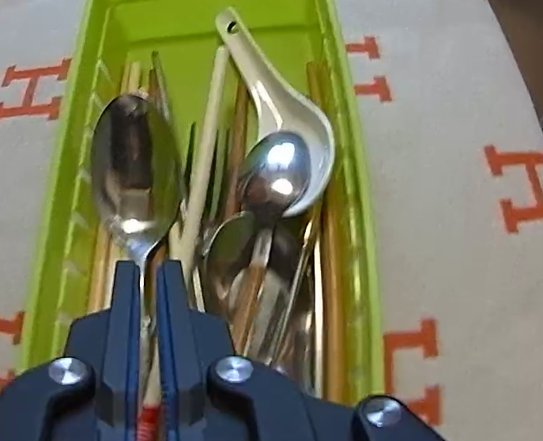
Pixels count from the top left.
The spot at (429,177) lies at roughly 21.5 centimeters from the camera.
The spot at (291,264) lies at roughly 18.6 centimeters from the camera.
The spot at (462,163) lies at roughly 21.7 centimeters from the camera.
